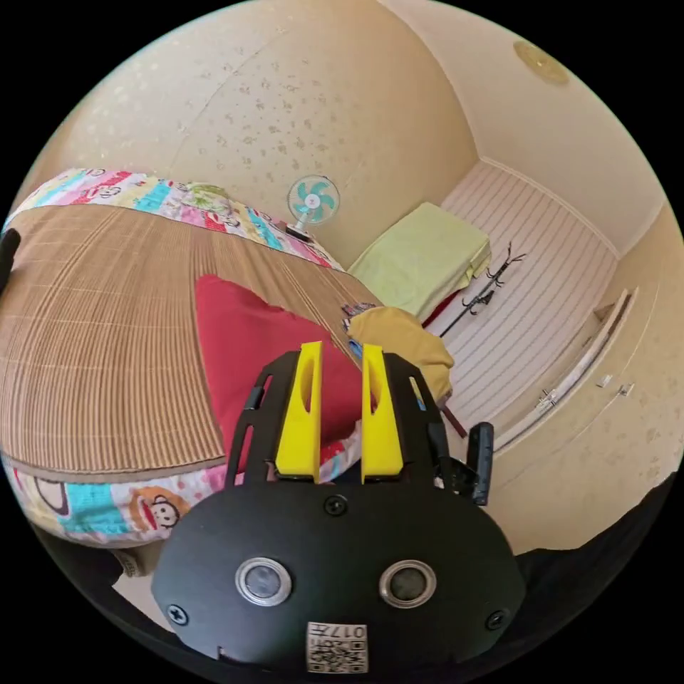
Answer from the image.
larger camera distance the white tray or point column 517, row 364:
No white tray in this image
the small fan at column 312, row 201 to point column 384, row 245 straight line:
1.17 meters
